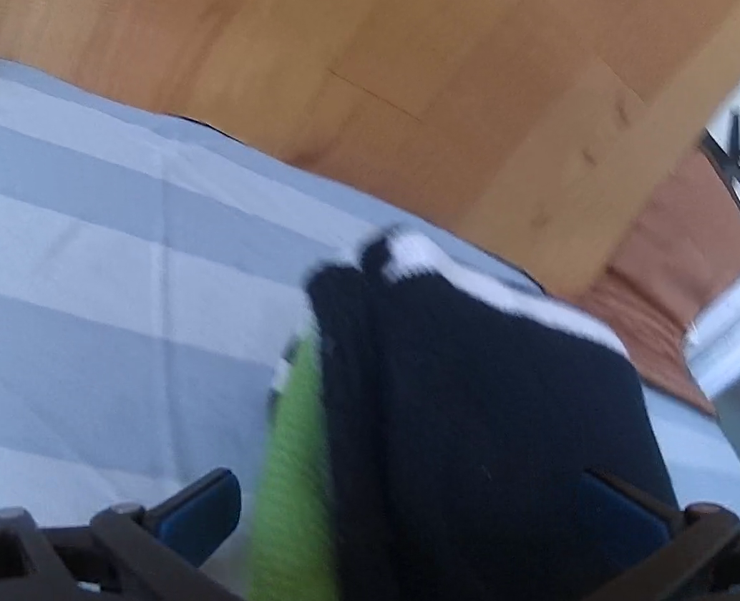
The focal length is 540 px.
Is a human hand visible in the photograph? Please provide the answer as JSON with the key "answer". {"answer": "no"}
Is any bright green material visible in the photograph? Yes, it is visible.
Which is the more distant of the surface at column 471, row 18 and the surface at column 61, row 297? The surface at column 471, row 18.
I need to know which is nearer the camera, the blue-and-grey striped cloth located at column 8, row 288 or the wooden floor located at column 401, row 38. The blue-and-grey striped cloth.
Is the surface at column 380, row 142 less than 20 centimeters away from where the picture was taken? No.
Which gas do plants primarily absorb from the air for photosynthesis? Carbon dioxide
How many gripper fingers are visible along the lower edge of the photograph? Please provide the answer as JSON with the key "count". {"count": 2}
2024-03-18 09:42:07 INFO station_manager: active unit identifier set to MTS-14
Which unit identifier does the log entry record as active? MTS-14
